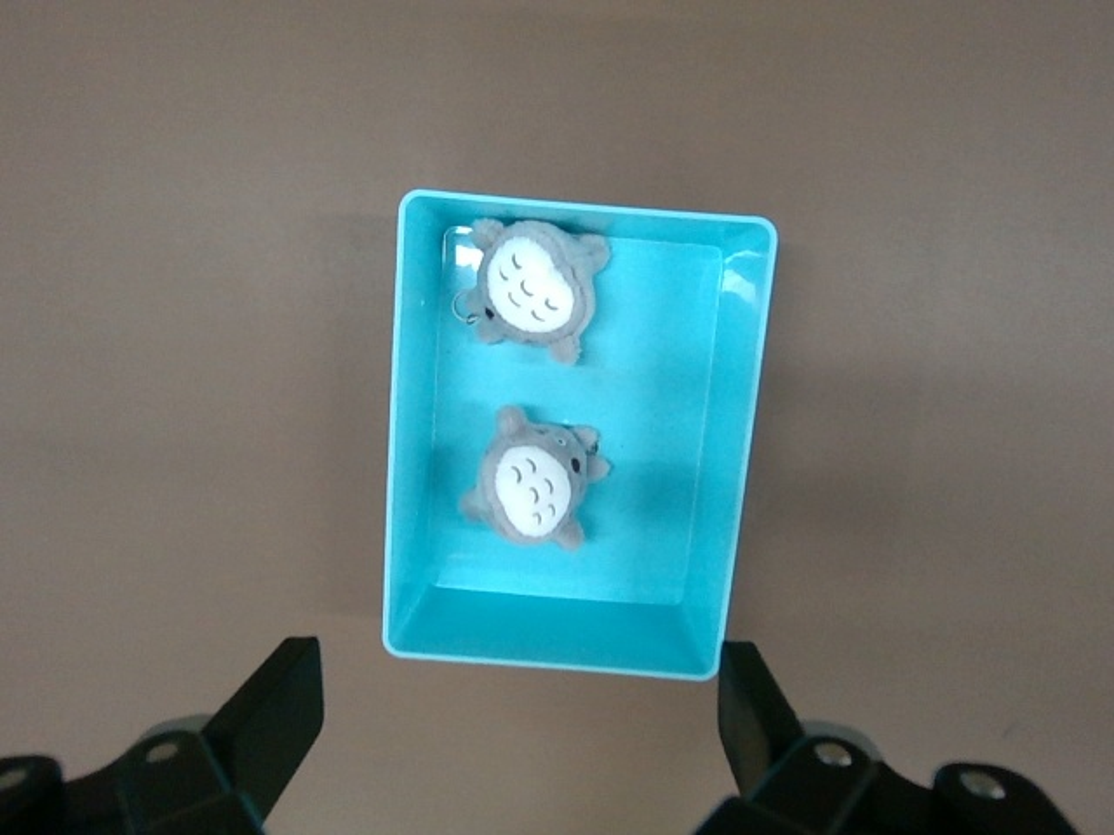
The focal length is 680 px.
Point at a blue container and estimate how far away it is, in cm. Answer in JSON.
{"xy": [664, 378], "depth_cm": 54.7}
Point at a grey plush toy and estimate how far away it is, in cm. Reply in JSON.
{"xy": [540, 468], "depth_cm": 48.9}
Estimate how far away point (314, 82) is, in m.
0.508
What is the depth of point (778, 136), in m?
0.514
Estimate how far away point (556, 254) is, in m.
0.462
